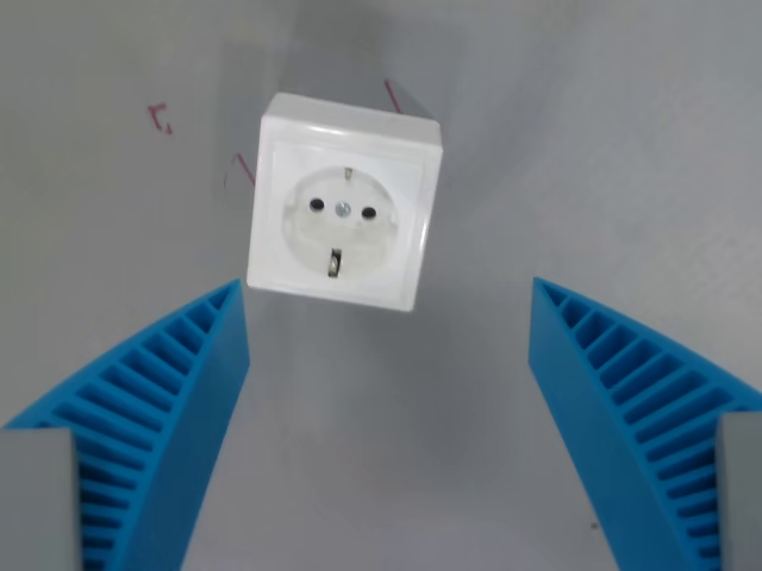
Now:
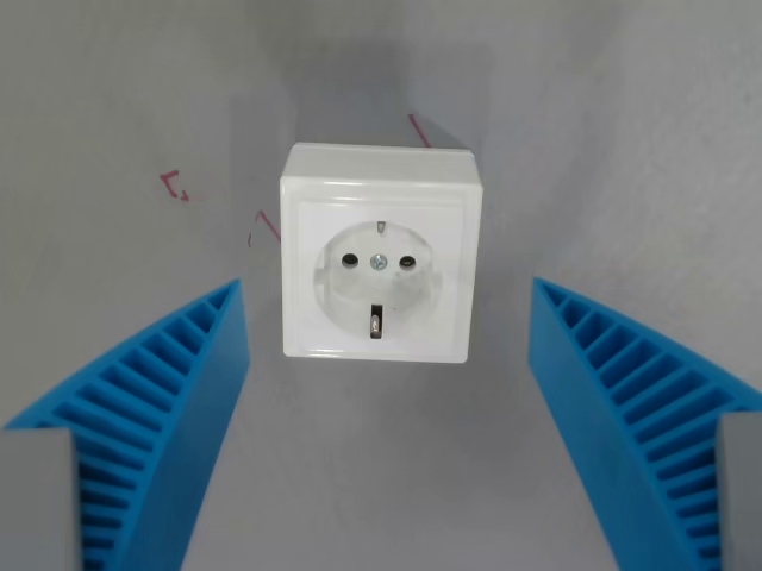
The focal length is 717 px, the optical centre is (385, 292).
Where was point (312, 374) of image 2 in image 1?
[269, 314]
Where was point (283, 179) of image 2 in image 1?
[265, 118]
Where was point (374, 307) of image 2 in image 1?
[334, 250]
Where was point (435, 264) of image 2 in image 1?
[393, 216]
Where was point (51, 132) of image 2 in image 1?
[49, 54]
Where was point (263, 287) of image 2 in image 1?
[232, 226]
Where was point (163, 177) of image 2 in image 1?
[151, 109]
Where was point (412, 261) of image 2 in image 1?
[373, 212]
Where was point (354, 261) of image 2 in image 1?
[320, 206]
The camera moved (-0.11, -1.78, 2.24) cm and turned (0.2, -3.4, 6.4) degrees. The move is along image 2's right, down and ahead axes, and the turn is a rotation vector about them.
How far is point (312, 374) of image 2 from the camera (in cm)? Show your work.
In image 1: (269, 314)
Lens distortion: small
Corrected for the turn = (269, 314) rotated by (-0.2, 3.4, -6.4) degrees = (315, 327)
Shift in y = 327 - 374 = -47 px
Pixels from centre = 327 - 292 = 35 px
Depth = (focal length * move down - pixels from centre * move ahead) / shift = (717 * (-1.78) - 35 * 2.24) / (-47) = (-1276.26 - 78.4) / (-47) = -1354.66 / (-47) = 28.8 cm
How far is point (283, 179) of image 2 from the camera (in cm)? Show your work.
In image 1: (265, 118)
Lens distortion: small
Corrected for the turn = (265, 118) rotated by (-0.2, 3.4, -6.4) degrees = (290, 134)
Shift in y = 134 - 179 = -45 px
Pixels from centre = 134 - 292 = -158 px
Depth = (focal length * move down - pixels from centre * move ahead) / shift = (717 * (-1.78) - (-158) * 2.24) / (-45) = (-1276.26 - (-353.92)) / (-45) = -922.34 / (-45) = 20.5 cm
